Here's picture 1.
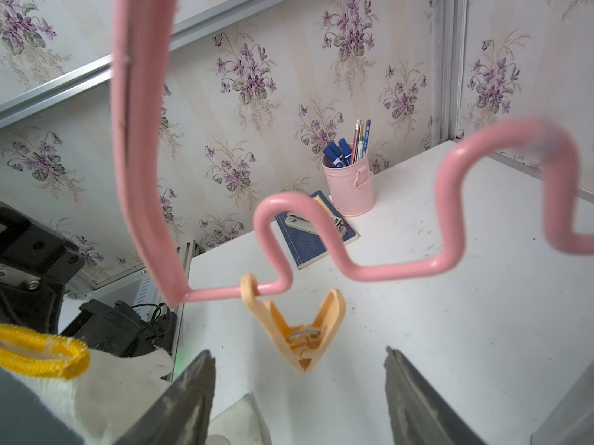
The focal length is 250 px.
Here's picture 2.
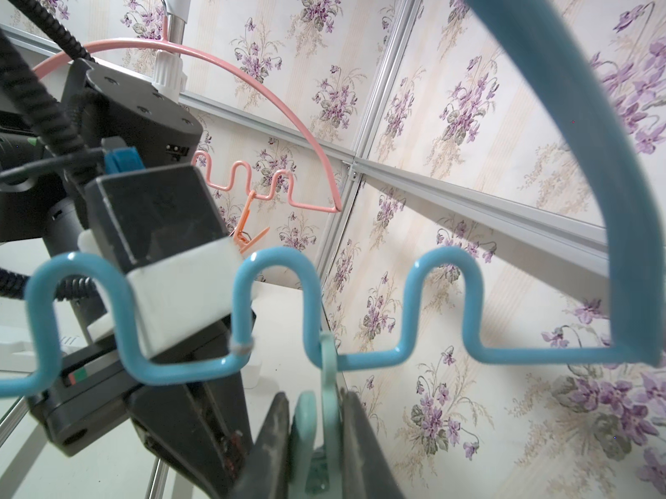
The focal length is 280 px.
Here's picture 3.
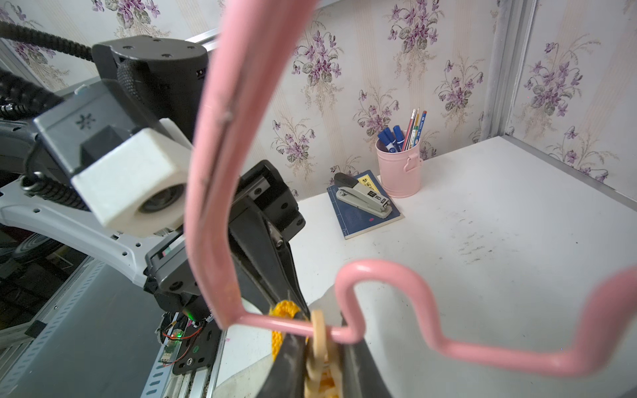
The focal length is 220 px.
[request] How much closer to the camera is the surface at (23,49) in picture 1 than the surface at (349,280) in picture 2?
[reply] 309 mm.
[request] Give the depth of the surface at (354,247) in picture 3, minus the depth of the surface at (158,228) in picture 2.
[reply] 384 mm.
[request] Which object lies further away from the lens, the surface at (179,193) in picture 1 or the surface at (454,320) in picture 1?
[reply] The surface at (179,193) in picture 1.
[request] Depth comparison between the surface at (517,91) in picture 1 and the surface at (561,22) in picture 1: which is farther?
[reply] The surface at (517,91) in picture 1.
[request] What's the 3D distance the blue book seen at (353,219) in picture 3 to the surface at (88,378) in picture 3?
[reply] Roughly 564 mm.
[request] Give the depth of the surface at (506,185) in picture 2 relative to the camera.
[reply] Roughly 367 mm.
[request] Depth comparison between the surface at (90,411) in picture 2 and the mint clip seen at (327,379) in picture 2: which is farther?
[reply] The surface at (90,411) in picture 2.
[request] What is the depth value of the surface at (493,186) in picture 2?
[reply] Roughly 385 mm.
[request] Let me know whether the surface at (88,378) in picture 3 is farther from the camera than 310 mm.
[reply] Yep.
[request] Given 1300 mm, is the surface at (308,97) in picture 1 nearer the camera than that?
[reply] Yep.
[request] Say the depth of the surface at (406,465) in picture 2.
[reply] Roughly 397 mm.
